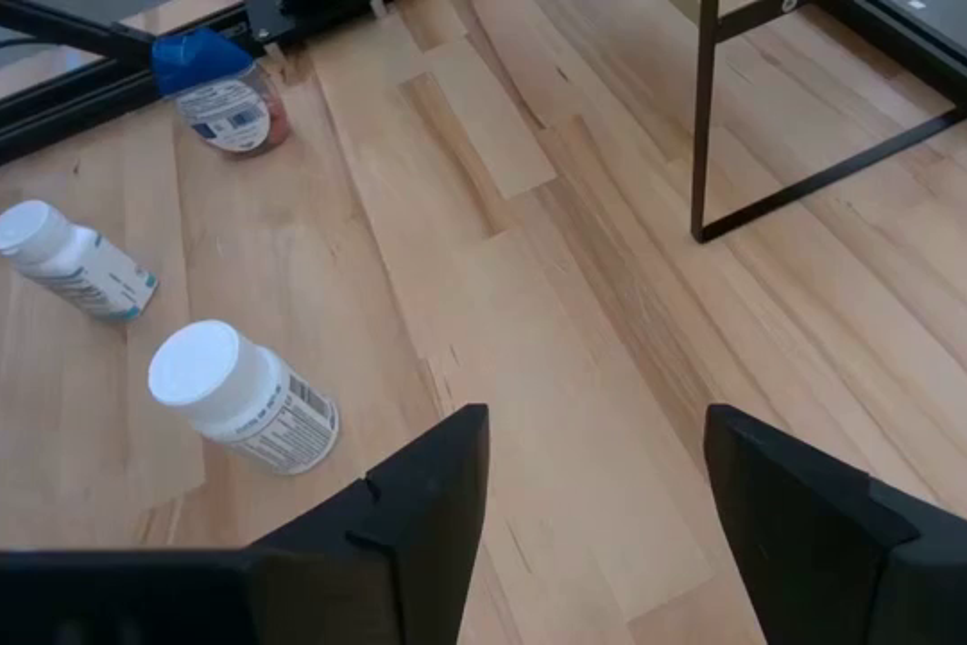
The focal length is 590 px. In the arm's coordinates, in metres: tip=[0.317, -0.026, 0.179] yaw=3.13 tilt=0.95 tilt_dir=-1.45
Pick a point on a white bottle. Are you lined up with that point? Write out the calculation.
White bottle: at (61, 253)
Where the gripper would land, going straight down: (650, 590)
Offset right in the picture ~ -0.340 m
Offset up in the picture ~ 0.189 m
Picture right, in the arm's axes = (cos(yaw), sin(yaw)) = (cos(3.13), sin(3.13)) = (-1.000, 0.012)
Picture up, in the arm's axes = (-sin(yaw), cos(yaw)) = (-0.012, -1.000)
Move = offset right * picture right + offset up * picture up = -0.340 * (-1.000, 0.012) + 0.189 * (-0.012, -1.000) = (0.338, -0.193) m
New position = tip + move = (0.317, -0.026) + (0.338, -0.193) = (0.655, -0.219) m
Distance to move = sqrt(0.338**2 + (-0.193)**2) = 0.389 m
Lined up (within 0.02 m)? 0.389 >= 0.02, so no
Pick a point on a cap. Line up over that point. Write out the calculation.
Cap: at (208, 369)
Where the gripper would land, going straight down: (650, 590)
Offset right in the picture ~ -0.181 m
Offset up in the picture ~ 0.080 m
Picture right, in the arm's axes = (cos(yaw), sin(yaw)) = (cos(3.13), sin(3.13)) = (-1.000, 0.012)
Picture up, in the arm's axes = (-sin(yaw), cos(yaw)) = (-0.012, -1.000)
Move = offset right * picture right + offset up * picture up = -0.181 * (-1.000, 0.012) + 0.080 * (-0.012, -1.000) = (0.180, -0.082) m
New position = tip + move = (0.317, -0.026) + (0.180, -0.082) = (0.497, -0.108) m
Distance to move = sqrt(0.180**2 + (-0.082)**2) = 0.198 m
Lined up before the move (within 0.02 m)? 0.198 >= 0.02, so no
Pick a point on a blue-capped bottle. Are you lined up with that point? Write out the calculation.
Blue-capped bottle: at (217, 83)
Where the gripper would land, going straight down: (650, 590)
Offset right in the picture ~ -0.278 m
Offset up in the picture ~ 0.335 m
Picture right, in the arm's axes = (cos(yaw), sin(yaw)) = (cos(3.13), sin(3.13)) = (-1.000, 0.012)
Picture up, in the arm's axes = (-sin(yaw), cos(yaw)) = (-0.012, -1.000)
Move = offset right * picture right + offset up * picture up = -0.278 * (-1.000, 0.012) + 0.335 * (-0.012, -1.000) = (0.274, -0.338) m
New position = tip + move = (0.317, -0.026) + (0.274, -0.338) = (0.591, -0.364) m
Distance to move = sqrt(0.274**2 + (-0.338)**2) = 0.435 m
Lined up (within 0.02 m)? 0.435 >= 0.02, so no
